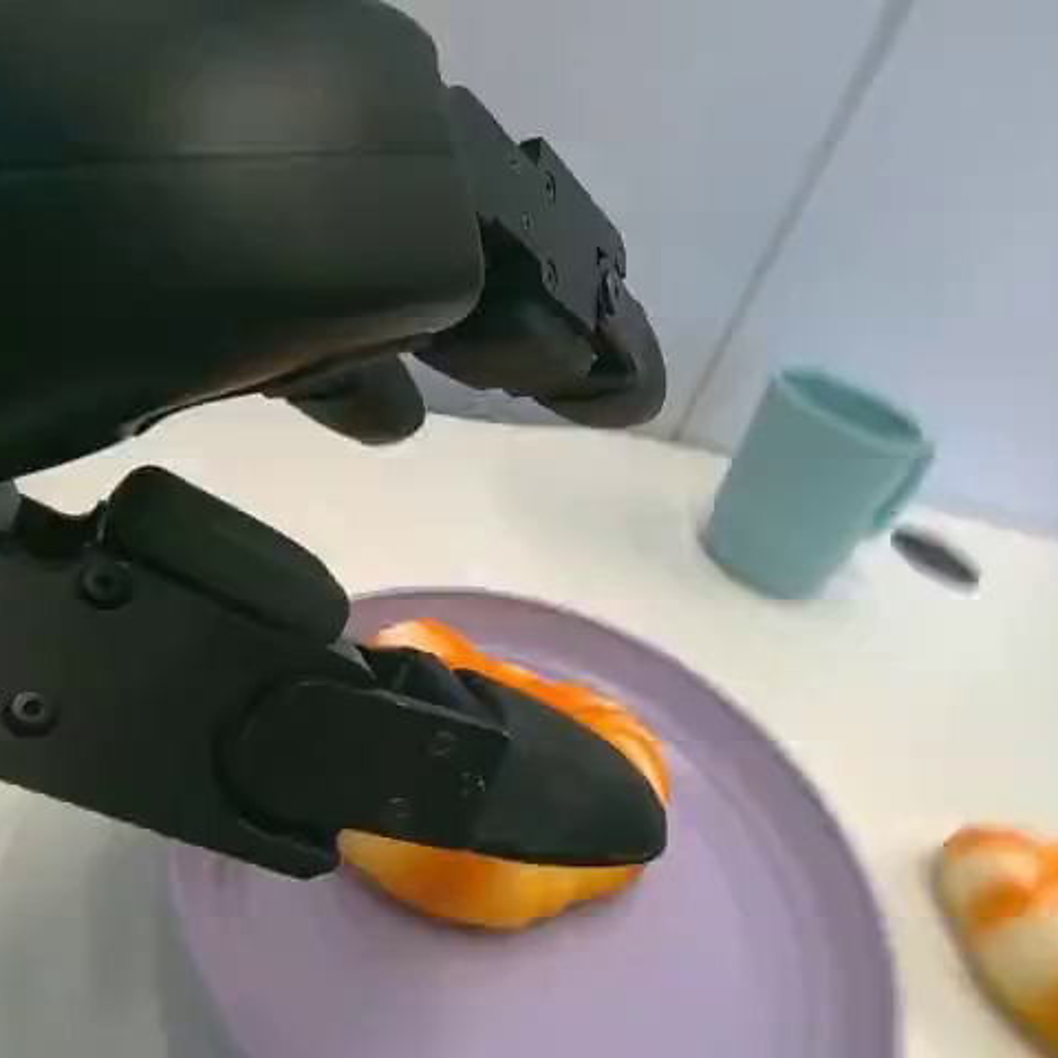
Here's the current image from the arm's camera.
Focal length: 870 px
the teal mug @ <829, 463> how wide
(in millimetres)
84 mm
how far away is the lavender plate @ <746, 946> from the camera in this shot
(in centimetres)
24.7 cm
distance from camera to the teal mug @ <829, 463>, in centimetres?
38.2 cm
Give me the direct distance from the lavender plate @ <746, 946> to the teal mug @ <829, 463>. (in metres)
0.215 m
